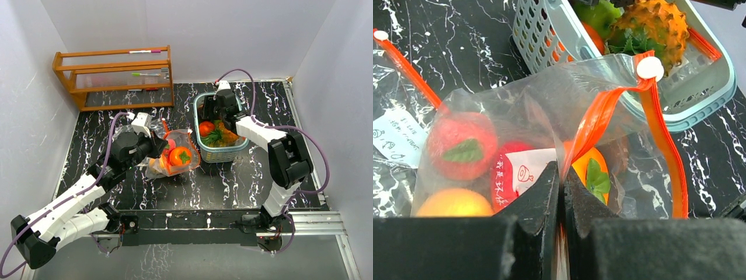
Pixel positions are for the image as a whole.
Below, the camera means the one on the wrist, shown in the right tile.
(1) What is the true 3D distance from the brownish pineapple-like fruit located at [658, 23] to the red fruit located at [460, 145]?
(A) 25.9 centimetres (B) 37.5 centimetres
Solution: A
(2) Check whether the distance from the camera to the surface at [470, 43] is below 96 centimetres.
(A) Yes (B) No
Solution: A
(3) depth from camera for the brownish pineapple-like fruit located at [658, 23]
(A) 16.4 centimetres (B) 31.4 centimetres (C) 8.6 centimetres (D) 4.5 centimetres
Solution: B
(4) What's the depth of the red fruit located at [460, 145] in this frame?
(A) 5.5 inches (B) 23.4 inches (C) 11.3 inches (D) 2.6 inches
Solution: C
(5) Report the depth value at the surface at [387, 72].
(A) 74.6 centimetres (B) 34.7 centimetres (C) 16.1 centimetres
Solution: B
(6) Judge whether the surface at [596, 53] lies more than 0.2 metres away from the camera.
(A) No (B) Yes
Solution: B
